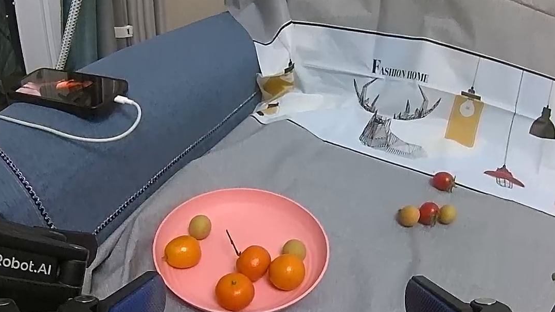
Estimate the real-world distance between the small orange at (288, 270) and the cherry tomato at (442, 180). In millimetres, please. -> They're about 311 mm apart.
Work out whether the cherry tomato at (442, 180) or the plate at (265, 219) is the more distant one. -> The cherry tomato is farther.
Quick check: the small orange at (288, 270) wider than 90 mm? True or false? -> False.
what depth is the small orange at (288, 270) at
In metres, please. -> It's about 0.395 m away.
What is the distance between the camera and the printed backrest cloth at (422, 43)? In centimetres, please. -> Depth: 67.9 cm.
